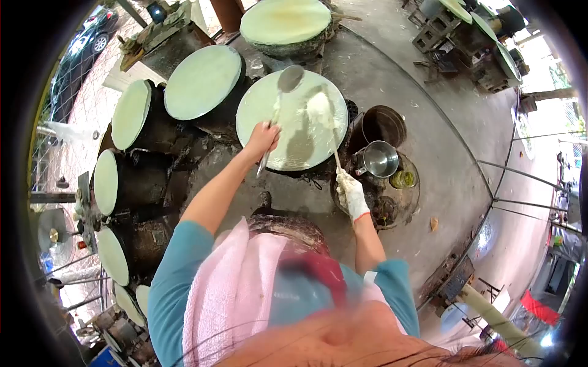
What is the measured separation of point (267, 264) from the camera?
0.850 feet

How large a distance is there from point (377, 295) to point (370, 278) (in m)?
0.032

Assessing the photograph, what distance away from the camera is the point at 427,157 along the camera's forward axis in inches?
52.64

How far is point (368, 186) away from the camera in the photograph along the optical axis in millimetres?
737

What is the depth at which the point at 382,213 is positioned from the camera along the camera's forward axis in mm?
736

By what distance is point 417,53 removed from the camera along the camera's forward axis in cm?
131.9

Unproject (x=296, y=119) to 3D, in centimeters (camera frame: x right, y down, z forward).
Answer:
(-3.9, -25.6, 59.5)

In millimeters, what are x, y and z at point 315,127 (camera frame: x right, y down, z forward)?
(24, -225, 598)

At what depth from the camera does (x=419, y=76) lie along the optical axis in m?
1.338

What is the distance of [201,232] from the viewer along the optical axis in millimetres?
323

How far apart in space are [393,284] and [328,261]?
0.145m

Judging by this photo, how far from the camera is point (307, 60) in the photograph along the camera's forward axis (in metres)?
0.750

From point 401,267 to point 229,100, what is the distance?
0.776 meters

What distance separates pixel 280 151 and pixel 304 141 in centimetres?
8.7

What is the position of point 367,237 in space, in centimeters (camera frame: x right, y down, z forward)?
(16.1, 11.3, 48.6)

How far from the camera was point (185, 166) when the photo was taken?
1.152 metres

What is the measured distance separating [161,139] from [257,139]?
77.2 cm
